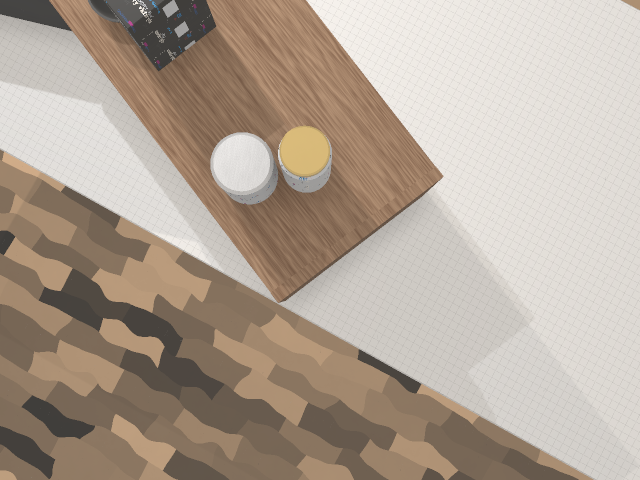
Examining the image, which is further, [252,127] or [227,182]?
[252,127]

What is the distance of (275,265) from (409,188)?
0.655 ft

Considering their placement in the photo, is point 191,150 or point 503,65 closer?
point 191,150

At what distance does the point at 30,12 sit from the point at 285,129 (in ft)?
1.59

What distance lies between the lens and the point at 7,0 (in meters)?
1.20

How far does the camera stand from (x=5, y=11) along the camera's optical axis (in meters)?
1.27

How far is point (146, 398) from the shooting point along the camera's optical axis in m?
2.13

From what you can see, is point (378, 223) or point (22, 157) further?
point (22, 157)

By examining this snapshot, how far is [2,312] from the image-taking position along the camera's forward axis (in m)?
2.15

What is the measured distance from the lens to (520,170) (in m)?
1.28

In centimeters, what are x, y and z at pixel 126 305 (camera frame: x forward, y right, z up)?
(214.8, -51.2, -17.3)

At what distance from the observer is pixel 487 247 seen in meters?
1.27

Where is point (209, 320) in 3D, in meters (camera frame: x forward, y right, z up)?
(2.146, -0.292, -0.213)

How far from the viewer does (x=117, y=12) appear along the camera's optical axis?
2.917ft

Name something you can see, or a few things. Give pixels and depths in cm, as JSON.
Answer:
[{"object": "can", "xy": [244, 168], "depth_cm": 94.1}]

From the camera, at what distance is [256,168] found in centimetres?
94.1

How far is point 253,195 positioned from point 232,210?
0.307ft

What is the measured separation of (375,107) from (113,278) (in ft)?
4.23
